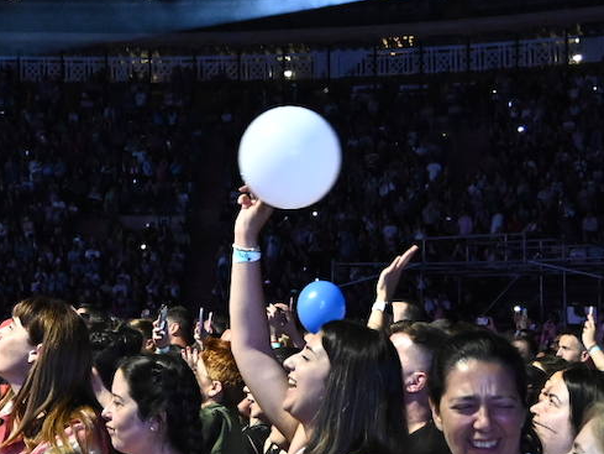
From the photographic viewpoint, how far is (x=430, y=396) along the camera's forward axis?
11.6 ft

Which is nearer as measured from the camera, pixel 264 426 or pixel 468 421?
pixel 468 421

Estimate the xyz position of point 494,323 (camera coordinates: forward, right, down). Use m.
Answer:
(22.44, 3.34, 1.71)

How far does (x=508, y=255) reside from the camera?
23.1 metres

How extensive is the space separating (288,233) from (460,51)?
31.8 ft

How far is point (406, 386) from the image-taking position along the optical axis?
13.9 ft

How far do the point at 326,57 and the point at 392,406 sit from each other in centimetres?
3174

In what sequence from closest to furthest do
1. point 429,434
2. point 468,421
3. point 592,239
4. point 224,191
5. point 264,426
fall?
1. point 468,421
2. point 429,434
3. point 264,426
4. point 592,239
5. point 224,191

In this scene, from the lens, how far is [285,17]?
35409 millimetres

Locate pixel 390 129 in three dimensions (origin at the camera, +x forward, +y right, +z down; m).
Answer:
(30.50, 2.09, -2.34)

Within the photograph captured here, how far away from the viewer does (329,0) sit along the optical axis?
3590cm

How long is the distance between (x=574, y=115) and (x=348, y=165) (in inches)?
201

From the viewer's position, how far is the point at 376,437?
330cm

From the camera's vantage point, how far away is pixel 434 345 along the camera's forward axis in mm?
4116

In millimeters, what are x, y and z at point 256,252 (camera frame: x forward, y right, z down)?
(4162, -155, 87)

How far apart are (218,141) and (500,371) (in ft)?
96.5

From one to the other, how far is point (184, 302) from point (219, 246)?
2141 millimetres

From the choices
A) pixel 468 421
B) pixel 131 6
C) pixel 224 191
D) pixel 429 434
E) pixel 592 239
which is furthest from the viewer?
pixel 131 6

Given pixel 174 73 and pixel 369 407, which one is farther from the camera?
pixel 174 73

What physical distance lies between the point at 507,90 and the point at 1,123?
12.6 meters

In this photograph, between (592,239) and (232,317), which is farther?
(592,239)

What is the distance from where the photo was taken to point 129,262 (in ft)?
88.1

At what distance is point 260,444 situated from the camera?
6000 mm
